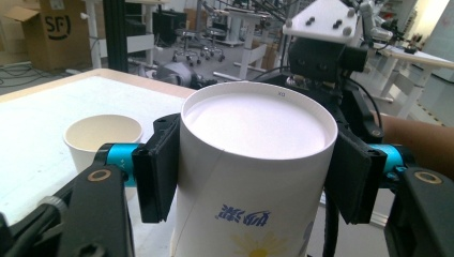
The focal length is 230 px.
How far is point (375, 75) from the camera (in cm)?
374.5
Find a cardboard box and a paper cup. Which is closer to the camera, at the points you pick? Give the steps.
Cardboard box: at (54, 27), depth ≈ 200.1 cm
Paper cup: at (259, 131), depth ≈ 8.6 cm
Depths: 8.6 < 200.1
Closer: paper cup
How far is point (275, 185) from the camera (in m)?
0.072
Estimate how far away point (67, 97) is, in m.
0.447
